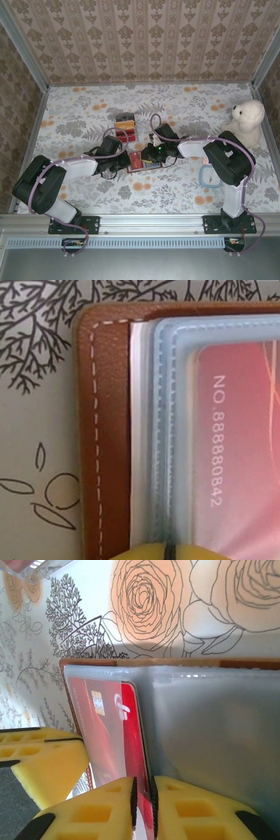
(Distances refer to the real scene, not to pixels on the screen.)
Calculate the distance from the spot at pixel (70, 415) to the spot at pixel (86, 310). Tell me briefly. Close to 1.9 cm.
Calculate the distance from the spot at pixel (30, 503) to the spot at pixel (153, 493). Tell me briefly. Close to 2.3 cm.
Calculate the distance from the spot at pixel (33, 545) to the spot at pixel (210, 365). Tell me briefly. Close to 4.7 cm.
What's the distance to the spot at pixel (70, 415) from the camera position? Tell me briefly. Close to 8.6 cm.
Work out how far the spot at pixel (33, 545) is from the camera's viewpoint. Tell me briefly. Around 8.7 cm.
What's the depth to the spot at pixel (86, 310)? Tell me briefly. It's 8.2 cm away.
